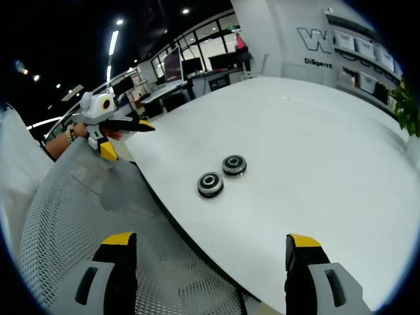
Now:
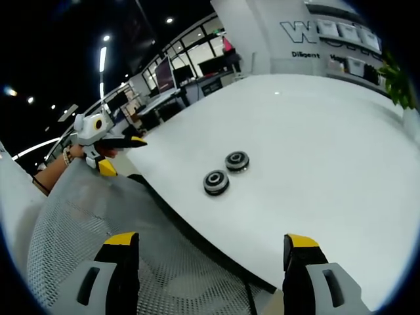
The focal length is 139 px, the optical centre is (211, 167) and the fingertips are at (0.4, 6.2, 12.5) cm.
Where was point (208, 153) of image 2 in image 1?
[206, 152]
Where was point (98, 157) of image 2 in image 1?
[101, 138]
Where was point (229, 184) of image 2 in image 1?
[223, 188]
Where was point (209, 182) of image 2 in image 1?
[203, 184]
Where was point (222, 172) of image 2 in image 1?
[217, 175]
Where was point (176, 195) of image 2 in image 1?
[171, 192]
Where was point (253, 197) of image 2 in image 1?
[247, 203]
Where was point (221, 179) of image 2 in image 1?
[216, 182]
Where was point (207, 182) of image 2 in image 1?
[201, 183]
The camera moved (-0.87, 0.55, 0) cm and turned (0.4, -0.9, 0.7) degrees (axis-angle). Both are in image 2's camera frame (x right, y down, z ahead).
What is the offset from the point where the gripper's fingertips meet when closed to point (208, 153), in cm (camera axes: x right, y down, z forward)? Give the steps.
In image 1: (206, 152)
Lens distortion: small
Without the rotation = (206, 152) rotated by (-0.4, 0.9, -0.7) degrees = (208, 153)
Disparity in x = 208 − 208 = 0 px, too small to triangulate
Estimated depth ≈ 31.6 cm
Right of the camera = (x − centre x) × depth ÷ focal length = (208 − 211) × 31.6 ÷ 139 = -0.7 cm
Down from the camera = (y − centre y) × depth ÷ focal length = (153 − 167) × 31.6 ÷ 139 = -3.2 cm
From the fingertips = (right, down, depth) − fingertips = (-0.7, -3.2, 31.6) − (0.4, 6.2, 12.5) = (-1.1, -9.4, 19.1) cm
Is that point where the fingertips would close? no
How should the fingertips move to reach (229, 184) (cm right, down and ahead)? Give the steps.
In image 1: (223, 188)
Lens distortion: small
Without the rotation = (223, 188) rotated by (-0.4, 0.9, -0.7) degrees = (225, 189)
Disparity in y = 189 − 184 = 5 px, too small to triangulate
Estimated depth ≈ 22.9 cm
Right of the camera = (x − centre x) × depth ÷ focal length = (229 − 211) × 22.9 ÷ 139 = 3.0 cm
Down from the camera = (y − centre y) × depth ÷ focal length = (184 − 167) × 22.9 ÷ 139 = 2.8 cm
From the fingertips = (right, down, depth) − fingertips = (3.0, 2.8, 22.9) − (0.4, 6.2, 12.5) = (2.6, -3.4, 10.4) cm
Is that point where the fingertips would close? no
